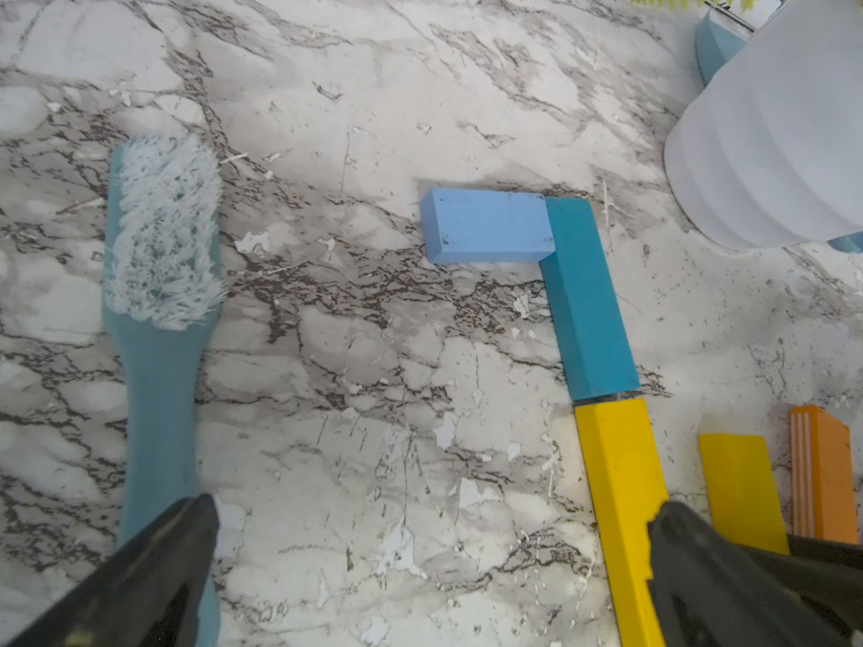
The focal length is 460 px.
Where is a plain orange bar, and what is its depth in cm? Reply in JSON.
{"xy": [821, 435], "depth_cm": 23.8}
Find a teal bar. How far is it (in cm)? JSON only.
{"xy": [589, 333], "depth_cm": 20.7}
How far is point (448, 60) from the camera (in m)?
0.252
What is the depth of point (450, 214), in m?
0.200
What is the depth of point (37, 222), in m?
0.152
